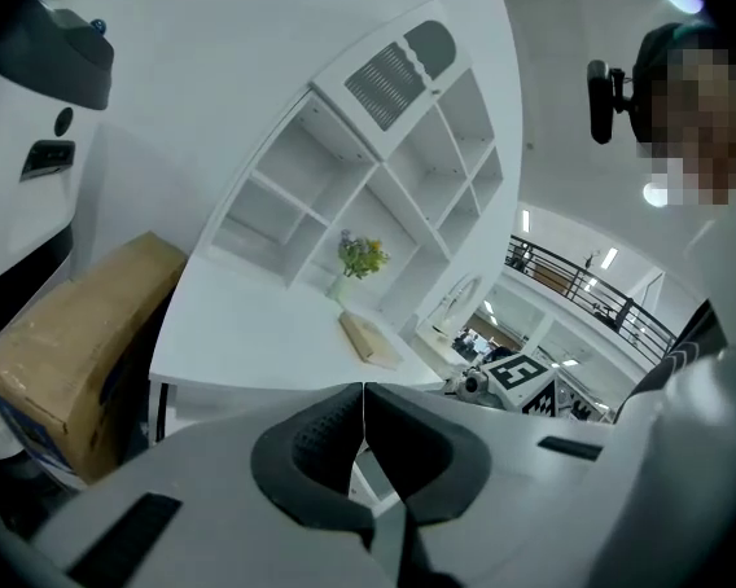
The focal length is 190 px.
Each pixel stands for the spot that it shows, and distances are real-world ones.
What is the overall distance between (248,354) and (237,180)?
0.409m

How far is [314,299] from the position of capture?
738mm

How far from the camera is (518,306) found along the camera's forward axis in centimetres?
414.2

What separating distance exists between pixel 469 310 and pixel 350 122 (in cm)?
250.4

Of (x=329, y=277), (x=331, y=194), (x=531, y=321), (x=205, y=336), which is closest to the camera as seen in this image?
(x=205, y=336)

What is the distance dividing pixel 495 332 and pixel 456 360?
3.796m

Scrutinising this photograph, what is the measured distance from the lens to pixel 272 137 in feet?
1.219

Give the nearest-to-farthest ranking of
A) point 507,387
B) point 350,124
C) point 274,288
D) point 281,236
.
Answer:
point 507,387 < point 350,124 < point 274,288 < point 281,236

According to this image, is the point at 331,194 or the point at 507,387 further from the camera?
the point at 331,194

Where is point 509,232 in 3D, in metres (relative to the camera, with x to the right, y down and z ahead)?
(1.799, -0.771, 2.106)

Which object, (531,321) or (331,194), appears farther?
(531,321)

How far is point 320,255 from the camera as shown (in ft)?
2.919

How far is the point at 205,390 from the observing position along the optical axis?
20.0 centimetres

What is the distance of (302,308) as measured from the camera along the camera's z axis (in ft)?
1.966

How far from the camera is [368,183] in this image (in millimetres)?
794

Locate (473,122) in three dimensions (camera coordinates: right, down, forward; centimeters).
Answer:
(56.9, -91.2, 76.3)

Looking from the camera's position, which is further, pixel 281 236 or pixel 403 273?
pixel 403 273

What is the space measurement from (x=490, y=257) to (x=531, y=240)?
4.203m

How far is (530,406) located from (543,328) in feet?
16.045

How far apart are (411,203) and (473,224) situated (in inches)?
22.34

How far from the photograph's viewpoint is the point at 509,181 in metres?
1.537

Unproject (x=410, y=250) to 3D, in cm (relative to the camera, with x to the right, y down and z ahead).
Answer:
(27.2, -28.0, 122.8)

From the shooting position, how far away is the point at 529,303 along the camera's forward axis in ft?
12.911
